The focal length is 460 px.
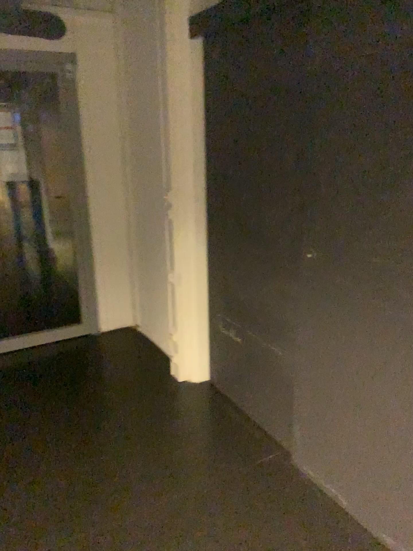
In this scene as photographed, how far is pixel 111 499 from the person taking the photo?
201cm

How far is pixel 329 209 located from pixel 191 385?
1.64 m

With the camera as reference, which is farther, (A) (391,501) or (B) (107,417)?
(B) (107,417)

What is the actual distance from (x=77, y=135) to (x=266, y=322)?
6.66 feet

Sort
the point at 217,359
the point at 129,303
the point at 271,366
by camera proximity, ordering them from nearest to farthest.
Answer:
the point at 271,366
the point at 217,359
the point at 129,303

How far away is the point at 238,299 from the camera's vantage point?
248 centimetres

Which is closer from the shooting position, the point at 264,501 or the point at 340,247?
the point at 340,247

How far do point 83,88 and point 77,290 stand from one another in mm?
1516

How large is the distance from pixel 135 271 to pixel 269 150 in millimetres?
1845

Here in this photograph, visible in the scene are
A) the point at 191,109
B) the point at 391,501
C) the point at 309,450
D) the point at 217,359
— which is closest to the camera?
the point at 391,501

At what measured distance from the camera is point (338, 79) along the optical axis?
1.60 m

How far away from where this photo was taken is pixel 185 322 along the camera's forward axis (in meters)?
2.85

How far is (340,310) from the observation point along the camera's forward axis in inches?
69.2

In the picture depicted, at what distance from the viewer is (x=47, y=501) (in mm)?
2004

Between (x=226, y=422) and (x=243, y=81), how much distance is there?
69.3 inches

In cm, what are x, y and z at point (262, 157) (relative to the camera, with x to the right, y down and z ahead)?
(26, -51, 210)

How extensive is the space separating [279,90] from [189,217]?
96cm

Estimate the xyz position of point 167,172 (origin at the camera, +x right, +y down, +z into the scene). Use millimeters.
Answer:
(-221, -566, 2682)

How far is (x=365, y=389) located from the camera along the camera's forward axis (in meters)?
1.70

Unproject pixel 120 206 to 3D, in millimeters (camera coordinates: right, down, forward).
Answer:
(-659, -486, 3561)

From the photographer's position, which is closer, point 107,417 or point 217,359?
point 107,417

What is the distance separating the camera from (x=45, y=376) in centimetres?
307

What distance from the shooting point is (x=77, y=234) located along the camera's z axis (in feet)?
11.7
